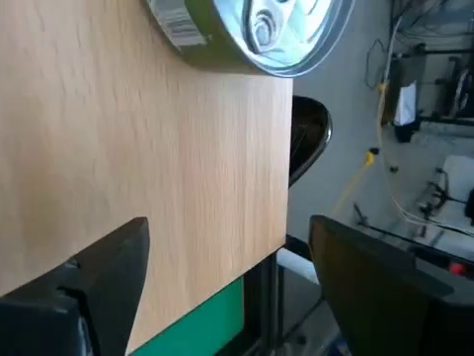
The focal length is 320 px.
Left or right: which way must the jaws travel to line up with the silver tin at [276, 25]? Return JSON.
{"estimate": "right"}
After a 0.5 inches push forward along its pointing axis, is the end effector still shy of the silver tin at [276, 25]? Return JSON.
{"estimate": true}
